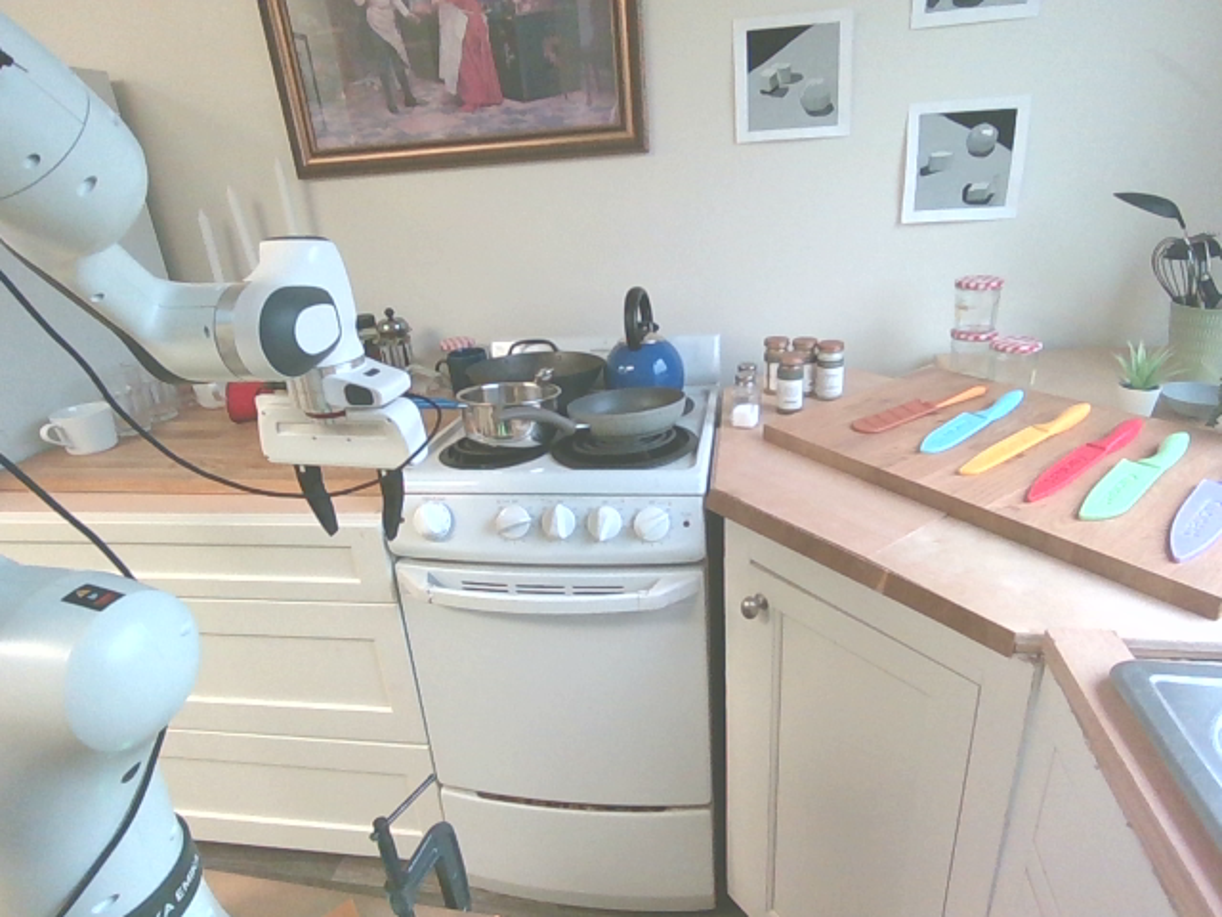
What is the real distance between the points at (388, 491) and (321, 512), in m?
0.106
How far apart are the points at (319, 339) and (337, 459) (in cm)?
17.6
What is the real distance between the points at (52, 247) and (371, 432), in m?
0.355
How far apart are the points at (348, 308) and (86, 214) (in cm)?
30.6
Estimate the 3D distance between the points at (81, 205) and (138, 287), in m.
0.198
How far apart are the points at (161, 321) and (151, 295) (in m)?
0.025
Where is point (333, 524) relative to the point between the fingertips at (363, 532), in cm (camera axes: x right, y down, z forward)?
-3.9, -0.9, 0.6
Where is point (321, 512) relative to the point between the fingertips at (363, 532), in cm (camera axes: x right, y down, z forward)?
-4.8, -2.4, -0.8
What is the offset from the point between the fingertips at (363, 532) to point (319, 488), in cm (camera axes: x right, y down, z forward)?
-4.5, -5.4, -2.1
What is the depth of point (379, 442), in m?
0.830
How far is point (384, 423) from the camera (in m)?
0.813
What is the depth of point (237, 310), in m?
0.682
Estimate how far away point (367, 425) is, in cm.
82.8
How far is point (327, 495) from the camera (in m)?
0.907
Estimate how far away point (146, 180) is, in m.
0.529
